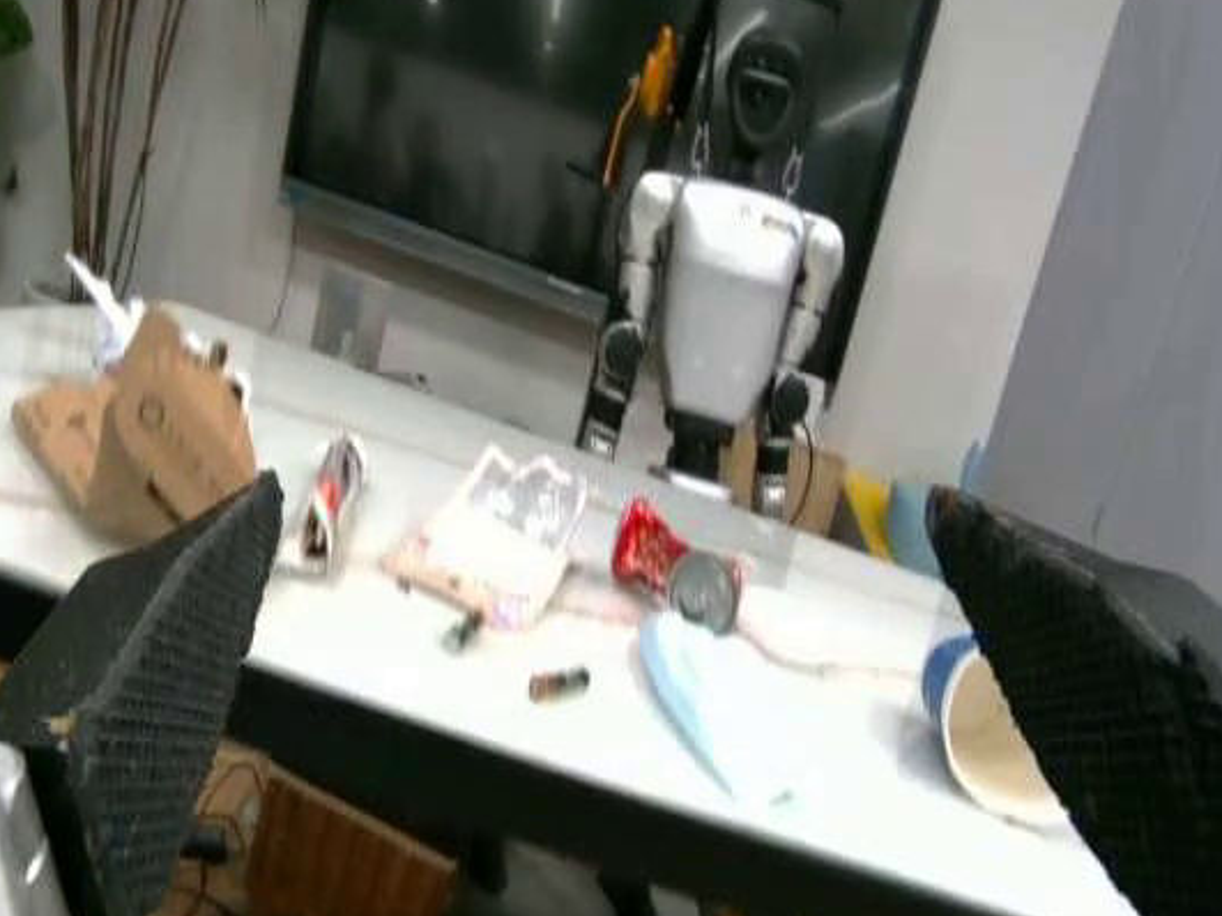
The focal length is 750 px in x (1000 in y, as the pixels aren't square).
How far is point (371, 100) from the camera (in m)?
2.476
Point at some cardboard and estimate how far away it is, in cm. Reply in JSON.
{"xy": [143, 447], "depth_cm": 37.3}
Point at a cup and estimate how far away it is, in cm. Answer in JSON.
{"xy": [993, 760], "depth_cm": 48.1}
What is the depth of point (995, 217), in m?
2.591
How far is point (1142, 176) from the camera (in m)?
1.531
